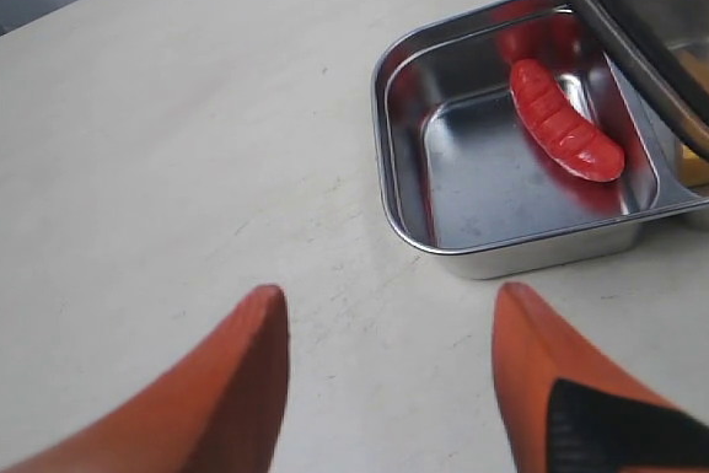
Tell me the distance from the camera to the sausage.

33.4 cm.

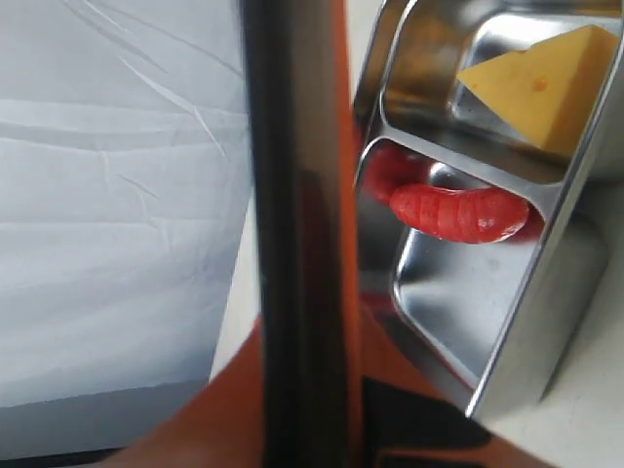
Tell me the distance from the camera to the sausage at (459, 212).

24.9 cm.

